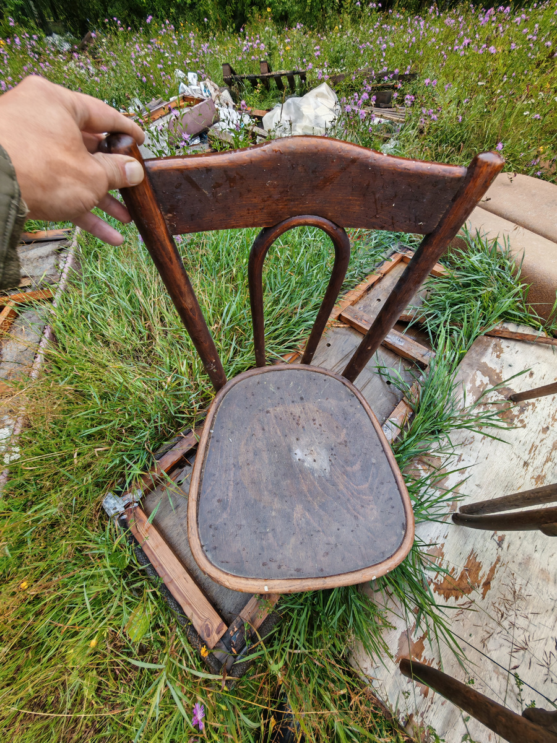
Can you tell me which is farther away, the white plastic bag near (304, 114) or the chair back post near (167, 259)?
the white plastic bag

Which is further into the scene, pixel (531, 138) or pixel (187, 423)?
pixel (531, 138)

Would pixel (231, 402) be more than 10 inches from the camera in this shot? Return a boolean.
true

